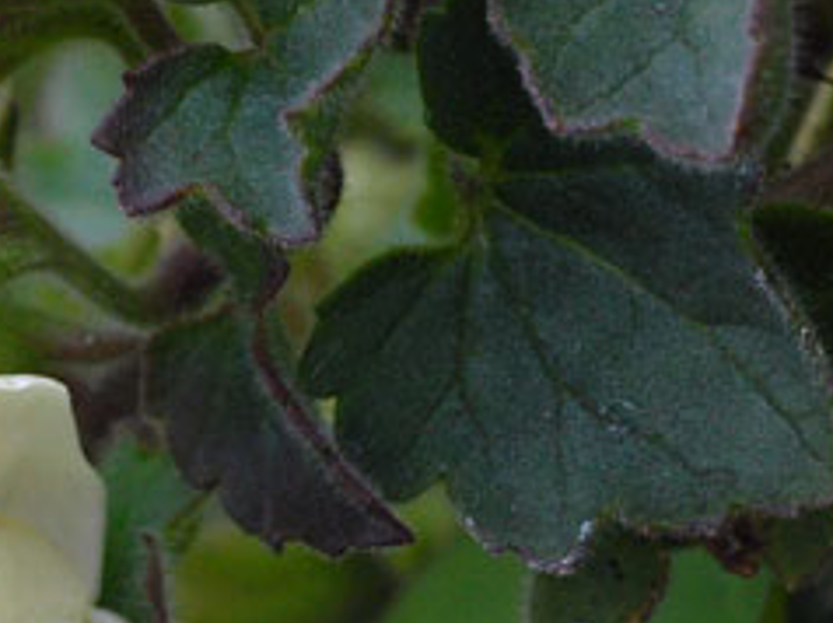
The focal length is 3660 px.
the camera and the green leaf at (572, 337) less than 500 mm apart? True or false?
True.

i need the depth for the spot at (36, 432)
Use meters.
0.191 m.

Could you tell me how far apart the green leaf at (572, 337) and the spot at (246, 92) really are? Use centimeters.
2.1 cm.

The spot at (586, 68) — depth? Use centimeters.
17.6 cm.

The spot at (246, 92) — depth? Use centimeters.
18.5 cm.

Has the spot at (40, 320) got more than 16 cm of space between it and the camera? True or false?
True.

